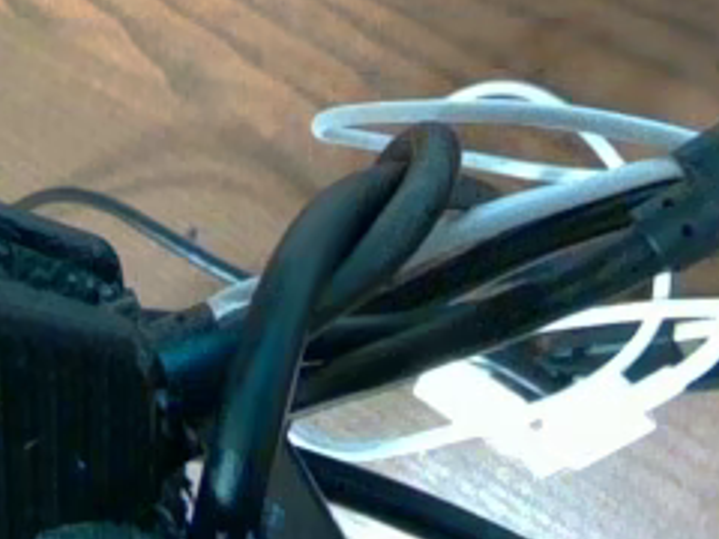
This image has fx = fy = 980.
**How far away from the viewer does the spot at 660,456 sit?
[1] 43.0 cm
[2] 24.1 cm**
2

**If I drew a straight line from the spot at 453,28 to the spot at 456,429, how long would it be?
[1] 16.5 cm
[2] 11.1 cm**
2

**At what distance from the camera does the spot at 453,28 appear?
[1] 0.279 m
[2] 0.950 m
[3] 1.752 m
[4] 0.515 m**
1

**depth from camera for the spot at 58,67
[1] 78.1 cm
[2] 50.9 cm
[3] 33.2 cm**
3

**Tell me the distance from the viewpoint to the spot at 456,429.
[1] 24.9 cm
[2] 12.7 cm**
1

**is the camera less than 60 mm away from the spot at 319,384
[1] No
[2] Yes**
1

